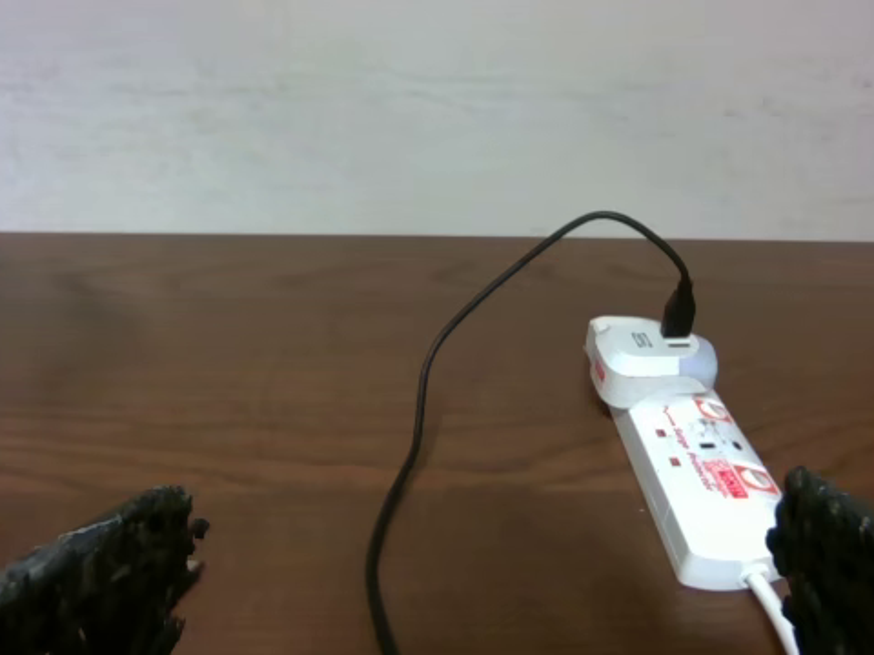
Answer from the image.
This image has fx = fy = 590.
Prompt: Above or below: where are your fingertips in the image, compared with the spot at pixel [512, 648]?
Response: Above

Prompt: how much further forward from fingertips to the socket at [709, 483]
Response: 16.1cm

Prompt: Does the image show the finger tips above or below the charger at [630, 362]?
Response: Below

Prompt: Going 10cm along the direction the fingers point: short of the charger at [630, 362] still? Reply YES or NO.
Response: YES

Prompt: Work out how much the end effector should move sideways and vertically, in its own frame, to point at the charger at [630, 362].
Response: Right by 9.4cm / down by 9.2cm

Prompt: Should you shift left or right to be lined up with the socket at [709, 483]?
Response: Right

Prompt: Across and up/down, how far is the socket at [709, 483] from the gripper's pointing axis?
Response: Right by 11.9cm / down by 12.0cm

